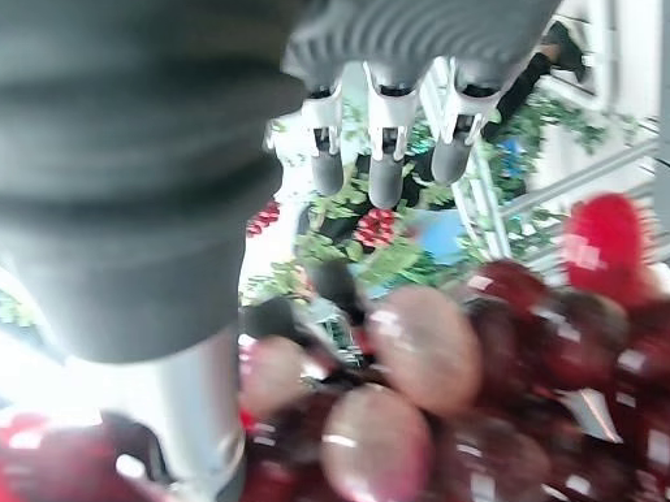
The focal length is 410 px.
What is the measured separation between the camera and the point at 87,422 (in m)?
0.092

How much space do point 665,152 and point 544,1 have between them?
2.666 feet

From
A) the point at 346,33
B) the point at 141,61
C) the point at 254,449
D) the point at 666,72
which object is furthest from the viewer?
the point at 666,72

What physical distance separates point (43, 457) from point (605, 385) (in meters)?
0.140

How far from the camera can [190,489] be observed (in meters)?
0.084

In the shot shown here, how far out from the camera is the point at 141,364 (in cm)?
6.9

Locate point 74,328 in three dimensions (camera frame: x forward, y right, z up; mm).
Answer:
(64, -41, -12)

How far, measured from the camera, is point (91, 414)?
9.3 centimetres

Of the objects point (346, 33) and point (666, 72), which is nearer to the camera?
point (346, 33)

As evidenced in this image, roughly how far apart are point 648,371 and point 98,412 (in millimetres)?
129

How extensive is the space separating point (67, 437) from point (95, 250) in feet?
0.205

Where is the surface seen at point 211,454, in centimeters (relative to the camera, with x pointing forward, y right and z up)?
(8.4, -2.6, -4.3)

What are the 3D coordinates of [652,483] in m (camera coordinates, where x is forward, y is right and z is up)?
(0.098, 0.079, -0.058)

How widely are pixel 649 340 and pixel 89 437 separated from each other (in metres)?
0.141

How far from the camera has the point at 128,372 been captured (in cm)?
7.0

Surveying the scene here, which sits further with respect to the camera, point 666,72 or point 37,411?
point 666,72

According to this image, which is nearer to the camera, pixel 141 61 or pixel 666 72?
pixel 141 61

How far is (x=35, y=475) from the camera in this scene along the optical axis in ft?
0.291

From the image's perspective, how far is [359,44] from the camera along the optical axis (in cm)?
7.6

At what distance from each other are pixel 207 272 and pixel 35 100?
0.101 feet

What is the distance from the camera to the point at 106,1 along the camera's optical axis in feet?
0.136

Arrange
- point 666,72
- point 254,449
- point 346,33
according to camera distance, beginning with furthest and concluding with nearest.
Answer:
point 666,72 → point 254,449 → point 346,33

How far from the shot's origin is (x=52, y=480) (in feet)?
0.295
